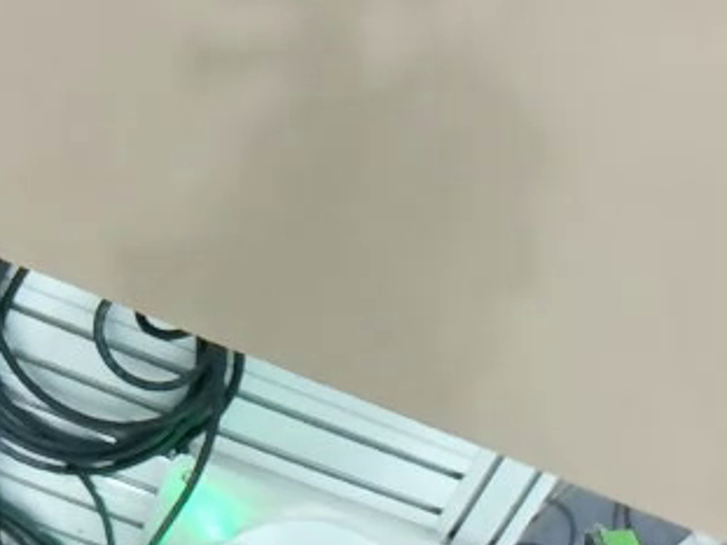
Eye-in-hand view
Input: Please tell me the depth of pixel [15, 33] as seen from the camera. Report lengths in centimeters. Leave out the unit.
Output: 29.4
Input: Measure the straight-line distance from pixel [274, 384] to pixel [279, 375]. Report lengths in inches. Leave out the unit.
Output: 0.3
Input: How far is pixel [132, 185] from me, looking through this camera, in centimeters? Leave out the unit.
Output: 31.7
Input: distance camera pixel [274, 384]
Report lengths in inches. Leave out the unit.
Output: 19.8
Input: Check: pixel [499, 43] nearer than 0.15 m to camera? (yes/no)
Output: no
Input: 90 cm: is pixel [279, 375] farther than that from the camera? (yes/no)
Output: no
